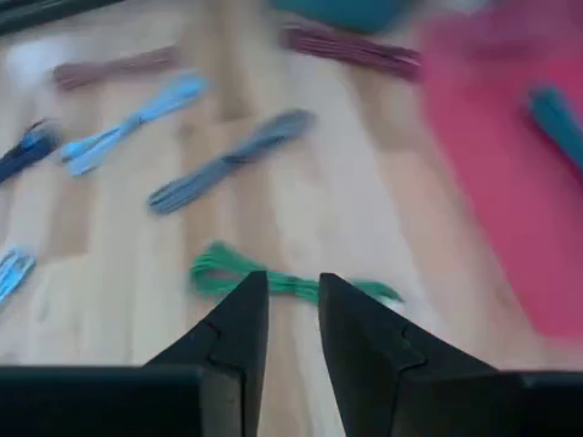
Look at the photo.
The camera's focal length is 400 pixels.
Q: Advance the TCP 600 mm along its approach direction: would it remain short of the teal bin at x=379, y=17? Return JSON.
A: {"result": false}
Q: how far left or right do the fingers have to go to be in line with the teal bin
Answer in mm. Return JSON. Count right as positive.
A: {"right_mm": 110}
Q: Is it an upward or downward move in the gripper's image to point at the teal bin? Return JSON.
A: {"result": "up"}
